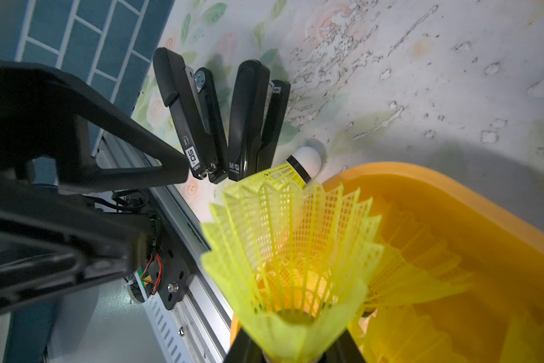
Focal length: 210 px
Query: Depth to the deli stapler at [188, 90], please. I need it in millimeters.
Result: 244 mm.
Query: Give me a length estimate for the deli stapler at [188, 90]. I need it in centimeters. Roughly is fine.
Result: 15 cm.
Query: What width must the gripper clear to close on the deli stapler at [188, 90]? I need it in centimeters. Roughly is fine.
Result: 6 cm.
